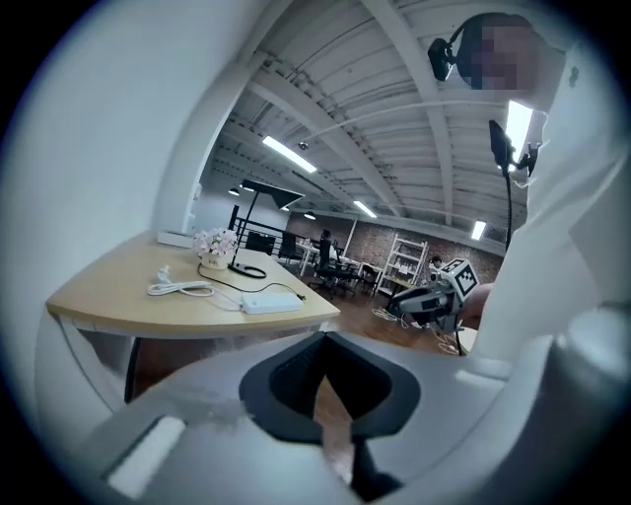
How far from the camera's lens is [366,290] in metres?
4.107

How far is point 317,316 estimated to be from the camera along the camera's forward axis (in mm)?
568

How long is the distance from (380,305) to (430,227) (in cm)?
267.4

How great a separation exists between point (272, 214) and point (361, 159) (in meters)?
3.531

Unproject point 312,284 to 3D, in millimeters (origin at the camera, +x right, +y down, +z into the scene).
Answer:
(-147, 639, 3201)

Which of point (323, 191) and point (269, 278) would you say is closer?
point (269, 278)

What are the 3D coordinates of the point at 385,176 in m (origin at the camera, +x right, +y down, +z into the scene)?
(1.525, -1.805, 2.993)

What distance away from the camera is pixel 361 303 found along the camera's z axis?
303.7 centimetres

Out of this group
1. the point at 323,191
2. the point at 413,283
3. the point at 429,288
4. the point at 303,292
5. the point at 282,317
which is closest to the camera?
the point at 429,288

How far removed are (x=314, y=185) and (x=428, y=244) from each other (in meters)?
3.970

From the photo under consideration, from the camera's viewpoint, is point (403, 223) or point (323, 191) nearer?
point (403, 223)

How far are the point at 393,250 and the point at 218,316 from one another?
4651mm

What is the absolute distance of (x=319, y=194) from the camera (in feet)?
16.172

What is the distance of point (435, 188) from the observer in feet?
8.380

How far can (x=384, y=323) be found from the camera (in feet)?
7.756

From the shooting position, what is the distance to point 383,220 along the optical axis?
454.1 centimetres

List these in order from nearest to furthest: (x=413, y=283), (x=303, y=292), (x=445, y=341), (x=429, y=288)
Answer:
(x=429, y=288), (x=303, y=292), (x=445, y=341), (x=413, y=283)

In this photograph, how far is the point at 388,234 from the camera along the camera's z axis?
4.416 metres

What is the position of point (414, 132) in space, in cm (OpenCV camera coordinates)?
(137.8, -177.0, 156.4)

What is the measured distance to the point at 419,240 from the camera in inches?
152.26

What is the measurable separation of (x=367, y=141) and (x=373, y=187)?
1.129 m

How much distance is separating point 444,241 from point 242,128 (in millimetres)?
5882

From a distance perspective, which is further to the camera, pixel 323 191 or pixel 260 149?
pixel 323 191
